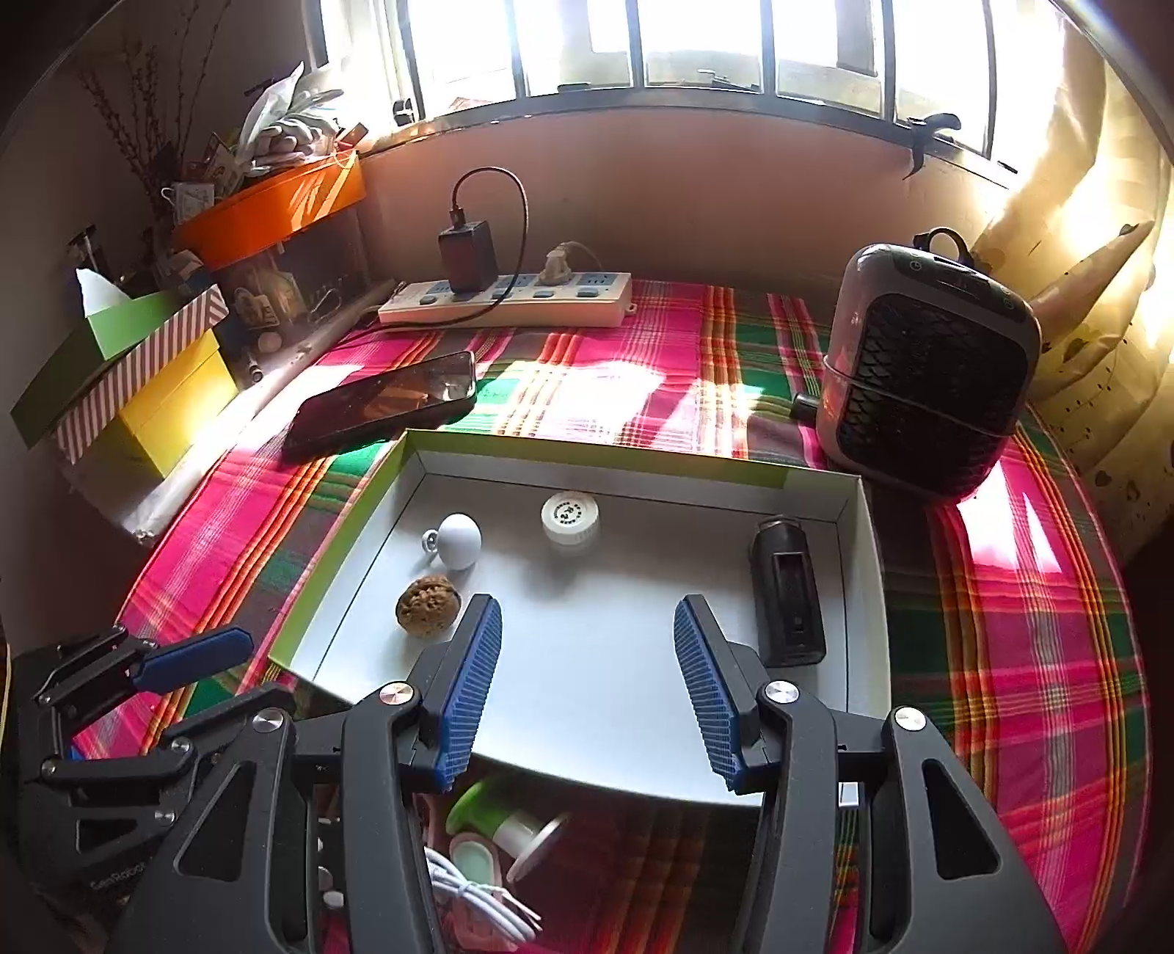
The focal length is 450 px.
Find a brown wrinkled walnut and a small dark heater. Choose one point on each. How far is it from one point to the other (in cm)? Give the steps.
Brown wrinkled walnut: pixel (430, 604), depth ≈ 17.7 cm
Small dark heater: pixel (931, 359), depth ≈ 16.0 cm
Gap in the image plane ≈ 25.3 cm
Depth gap = 17.7 - 16.0 = 1.7 cm
Total distance = √(gap in the image plane² + depth gap²) = √(25.3² + 1.7²) = 25.4 cm
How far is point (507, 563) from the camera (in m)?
0.215
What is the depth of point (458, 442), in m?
0.236
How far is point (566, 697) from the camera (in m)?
0.169
